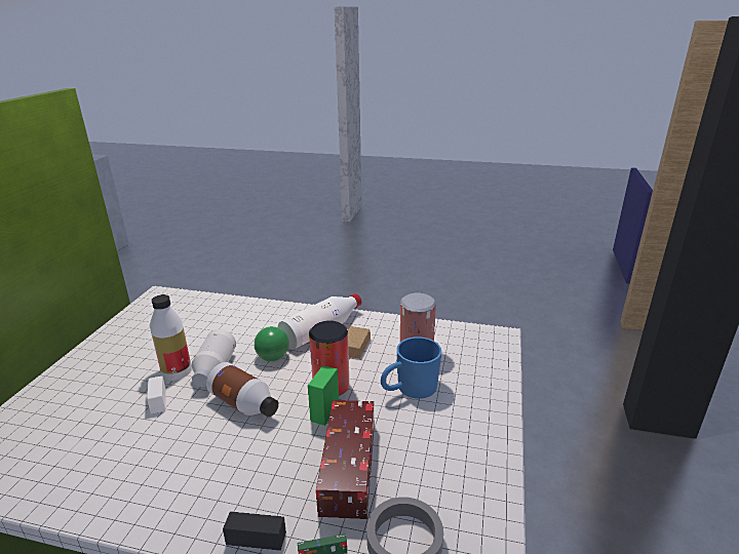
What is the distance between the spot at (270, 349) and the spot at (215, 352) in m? 0.099 meters
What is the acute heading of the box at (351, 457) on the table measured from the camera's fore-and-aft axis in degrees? 4°
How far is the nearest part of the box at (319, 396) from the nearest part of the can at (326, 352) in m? 0.007 meters
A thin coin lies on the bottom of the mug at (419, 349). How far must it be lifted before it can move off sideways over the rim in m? 0.076 meters
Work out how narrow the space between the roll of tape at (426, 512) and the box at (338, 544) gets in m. 0.026 meters
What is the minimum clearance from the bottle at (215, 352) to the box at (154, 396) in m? 0.049 meters
